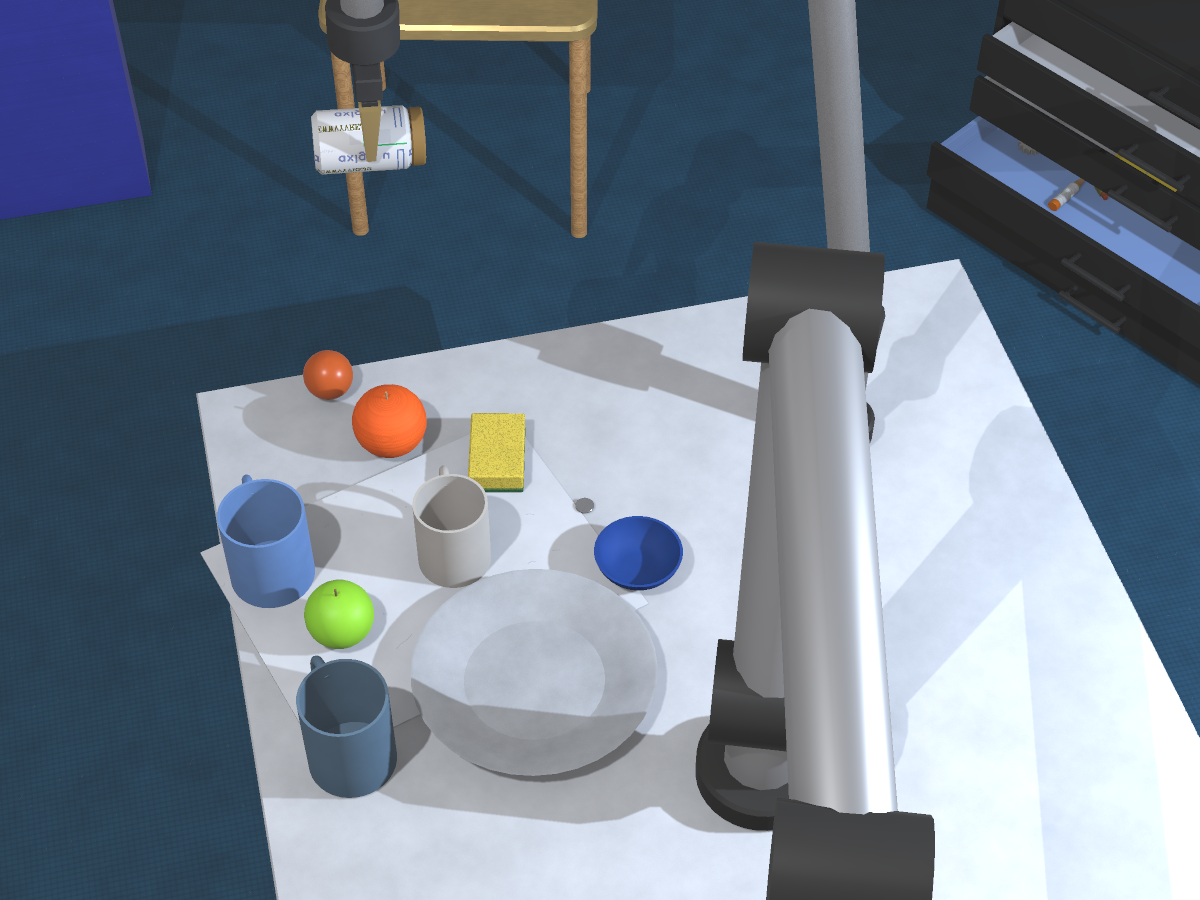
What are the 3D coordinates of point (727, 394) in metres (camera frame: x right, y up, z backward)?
(0.147, 0.064, -2.373)

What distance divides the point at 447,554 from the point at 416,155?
422mm

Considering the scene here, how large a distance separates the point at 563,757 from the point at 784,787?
220 mm

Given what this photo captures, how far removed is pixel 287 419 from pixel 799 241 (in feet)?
4.754

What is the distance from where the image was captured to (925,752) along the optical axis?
206.8cm

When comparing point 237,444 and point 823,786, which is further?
point 237,444

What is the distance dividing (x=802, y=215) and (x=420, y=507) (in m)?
1.611

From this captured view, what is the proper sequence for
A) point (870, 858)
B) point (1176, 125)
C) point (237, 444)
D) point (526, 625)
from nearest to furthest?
point (870, 858), point (526, 625), point (237, 444), point (1176, 125)

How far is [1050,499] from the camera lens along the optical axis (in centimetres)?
227.5

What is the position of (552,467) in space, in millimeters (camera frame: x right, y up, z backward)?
(-53, -20, -2302)

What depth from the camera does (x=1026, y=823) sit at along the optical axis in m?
2.016

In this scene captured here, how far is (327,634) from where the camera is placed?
2100 millimetres

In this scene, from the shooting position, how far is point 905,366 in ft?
7.879

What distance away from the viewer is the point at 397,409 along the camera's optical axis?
7.401ft

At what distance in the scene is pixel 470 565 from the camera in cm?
217.0

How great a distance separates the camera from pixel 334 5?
2.040 meters

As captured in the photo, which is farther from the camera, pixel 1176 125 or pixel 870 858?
pixel 1176 125
